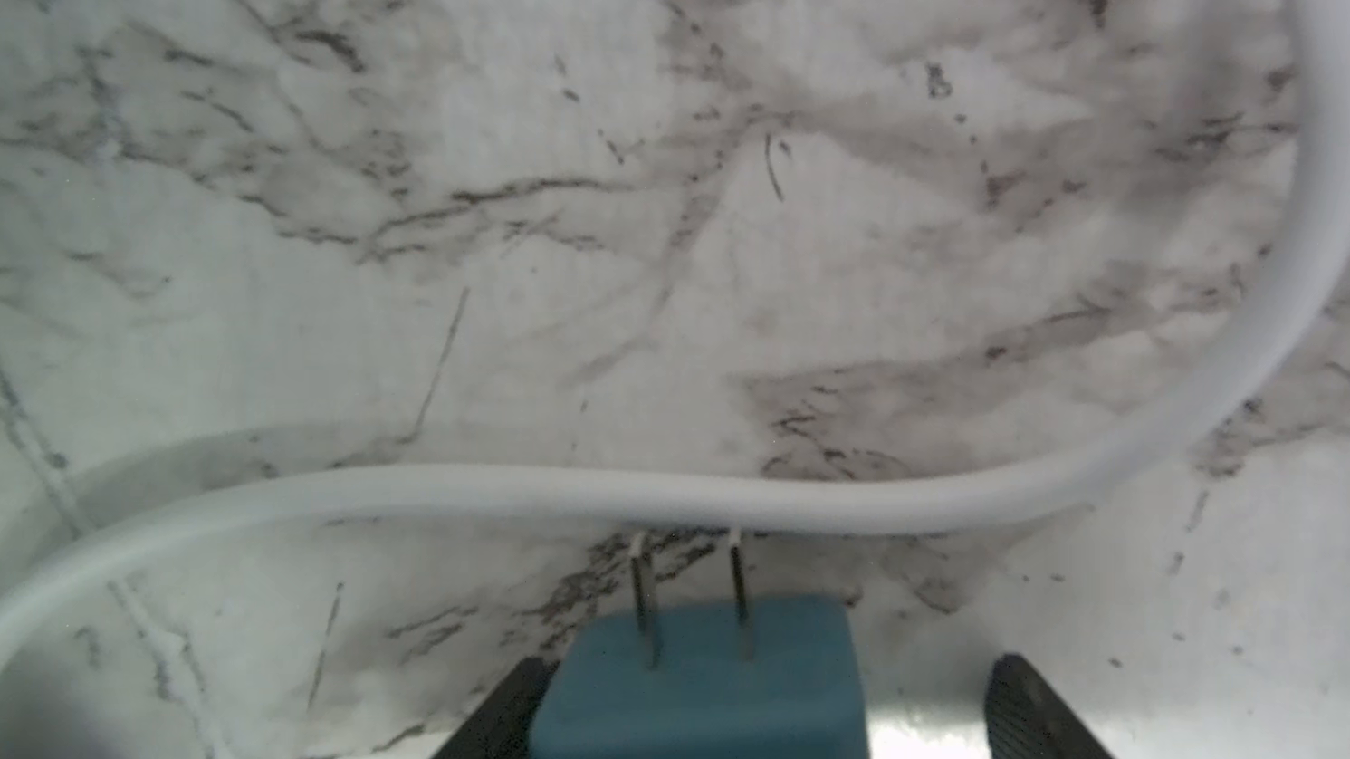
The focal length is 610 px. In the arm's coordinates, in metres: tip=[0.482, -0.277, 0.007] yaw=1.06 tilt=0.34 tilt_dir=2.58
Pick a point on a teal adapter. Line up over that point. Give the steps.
Teal adapter: at (702, 741)
Going straight down, the gripper lands at: (757, 688)
Gap right in the picture ≈ -0.006 m
Gap up in the picture ≈ 0.014 m, after correcting for the viewing angle (in raw pixels, the point is below the landing spot)
Picture right, in the arm's axes = (cos(yaw), sin(yaw)) = (cos(1.06), sin(1.06)) = (0.489, 0.872)
Picture up, in the arm's axes = (-sin(yaw), cos(yaw)) = (-0.872, 0.489)
Move = gap right · picture right + gap up · picture up = -0.006 · (0.489, 0.872) + 0.014 · (-0.872, 0.489) = (-0.015, 0.002) m
New position = tip + move = (0.482, -0.277) + (-0.015, 0.002) = (0.467, -0.275) m
Distance to move = √((-0.015)² + 0.002²) = 0.015 m
Lined up before the move (within 0.02 m)? 0.015 < 0.02, so yes
